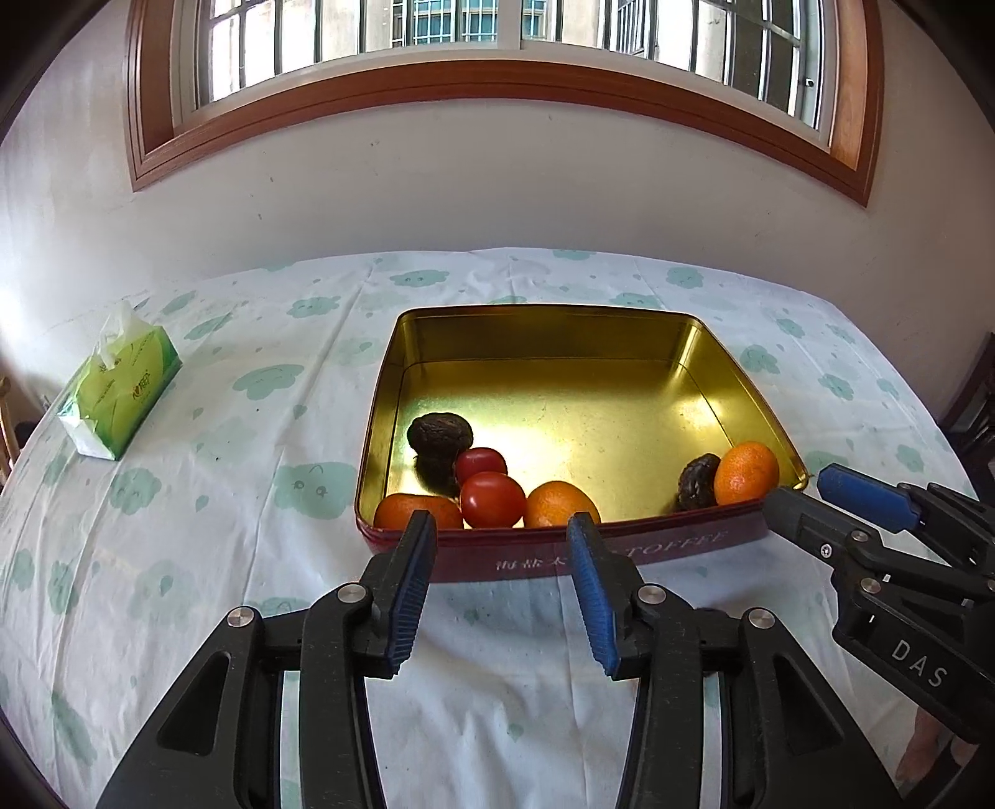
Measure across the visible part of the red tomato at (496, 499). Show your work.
Physical span ≈ 3.1 cm
Endpoints: (460, 499), (525, 499)
Span in the image = 525 − 460 = 65 px
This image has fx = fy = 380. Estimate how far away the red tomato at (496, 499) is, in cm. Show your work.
Depth = focal length × physical span ÷ span in the image = 380 × 3.1 ÷ 65 = 18.1 cm
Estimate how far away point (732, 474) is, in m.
0.166
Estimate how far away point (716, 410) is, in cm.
26.5
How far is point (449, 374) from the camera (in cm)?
28.9
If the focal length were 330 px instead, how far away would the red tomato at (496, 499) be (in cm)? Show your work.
Depth = focal length × physical span ÷ span in the image = 330 × 3.1 ÷ 65 = 15.7 cm
